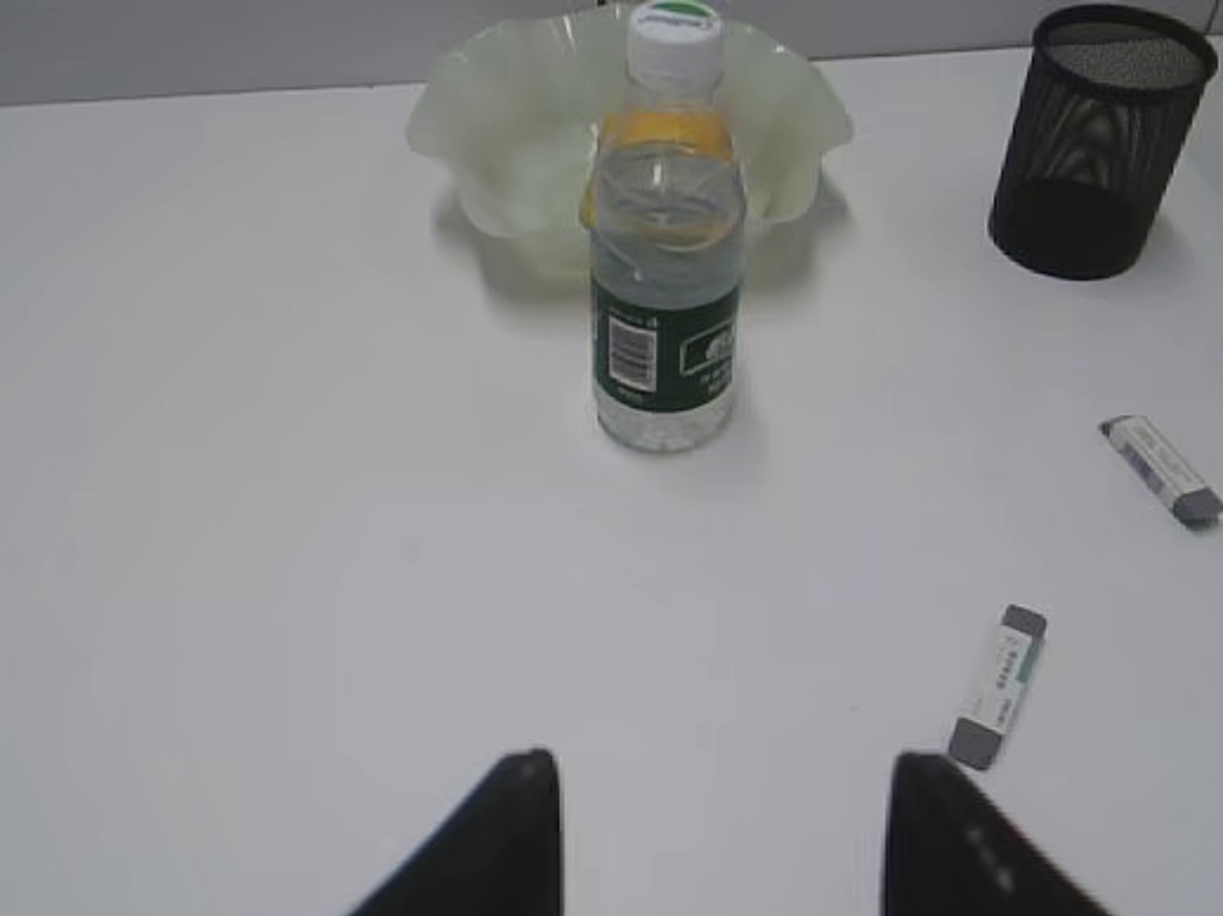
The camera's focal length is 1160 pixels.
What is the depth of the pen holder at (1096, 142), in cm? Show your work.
Physical size ≈ 7.5 cm
Edge pixels: (1013, 122), (1176, 162)
Size in the image = sqrt((1176 - 1013)^2 + (162 - 122)^2) = 168 px
Depth = focal length * physical size / size in the image = 1160 * 7.5 / 168 = 51.8 cm
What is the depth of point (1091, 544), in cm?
45.6
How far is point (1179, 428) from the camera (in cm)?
50.2
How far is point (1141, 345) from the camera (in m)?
0.537
